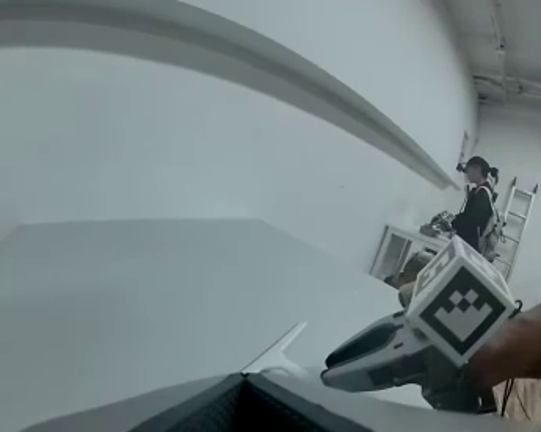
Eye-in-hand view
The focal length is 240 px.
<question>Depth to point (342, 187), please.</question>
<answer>1612 millimeters from the camera.</answer>
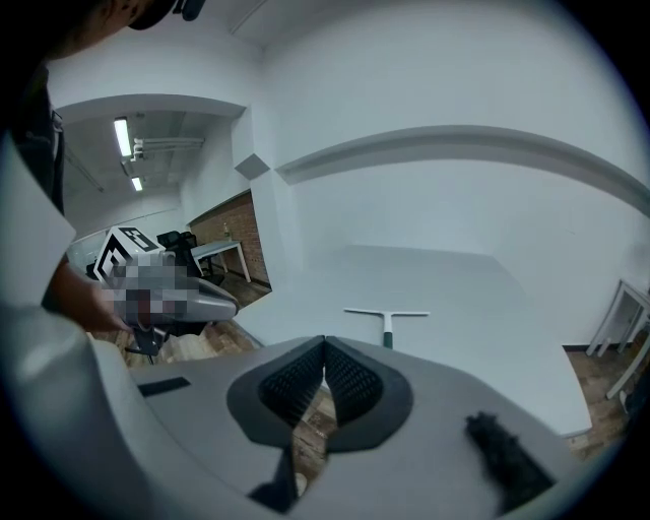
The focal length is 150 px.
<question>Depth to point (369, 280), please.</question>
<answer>642 millimeters from the camera.</answer>
